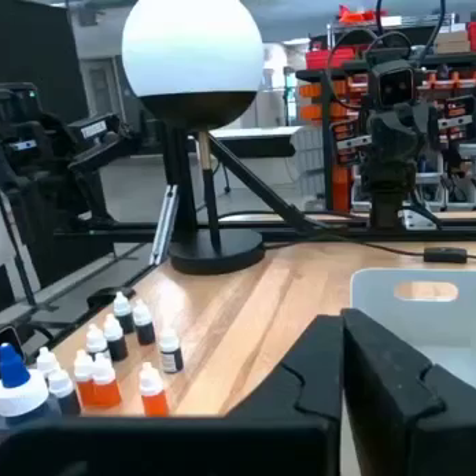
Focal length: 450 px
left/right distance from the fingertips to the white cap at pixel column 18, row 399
Left by 17.0 cm

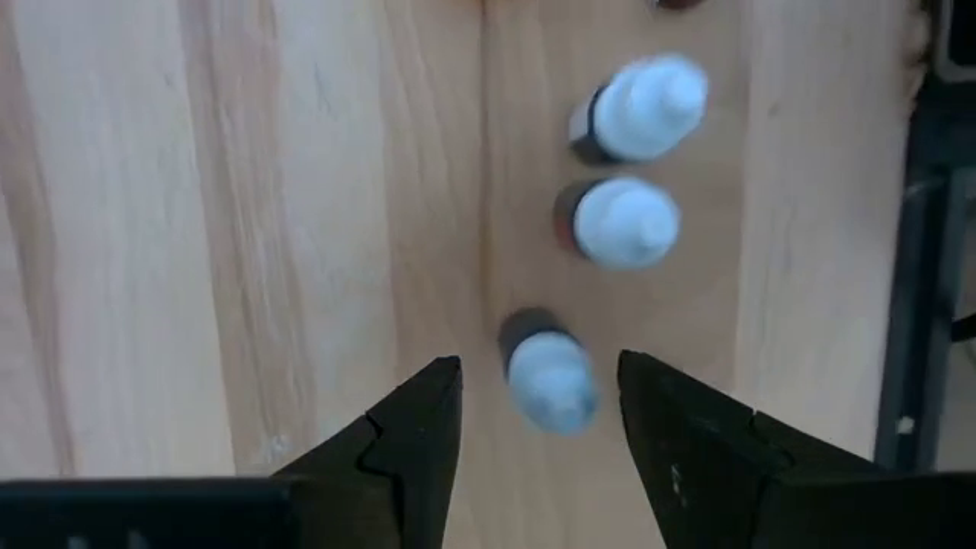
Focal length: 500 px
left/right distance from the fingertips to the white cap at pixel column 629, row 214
Right by 1.4 cm

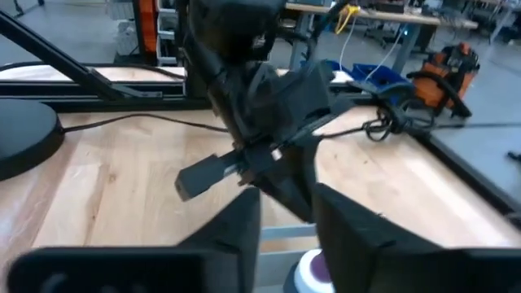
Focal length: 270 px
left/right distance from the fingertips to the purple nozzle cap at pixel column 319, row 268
Right by 2.3 cm

